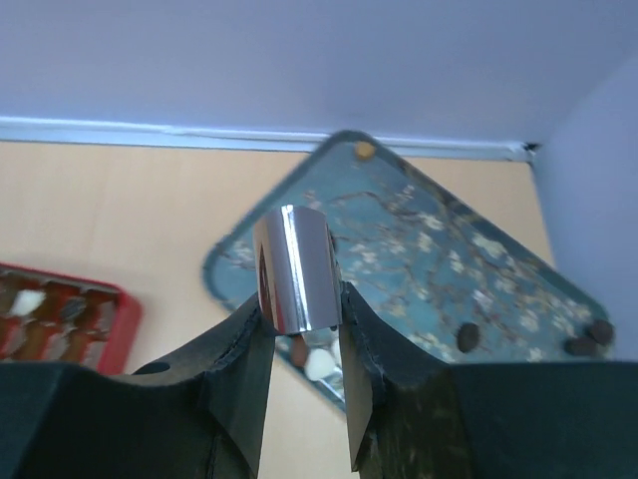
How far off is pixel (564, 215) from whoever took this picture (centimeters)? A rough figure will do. It's about 54 centimeters away.
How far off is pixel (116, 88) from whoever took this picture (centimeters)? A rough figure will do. It's about 49 centimeters away.
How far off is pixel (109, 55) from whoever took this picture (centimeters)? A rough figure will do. It's about 45 centimeters away.
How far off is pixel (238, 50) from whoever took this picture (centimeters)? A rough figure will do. It's about 44 centimeters away.
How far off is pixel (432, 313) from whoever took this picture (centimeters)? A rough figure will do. It's about 47 centimeters away.
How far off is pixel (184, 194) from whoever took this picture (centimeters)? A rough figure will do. It's about 51 centimeters away.
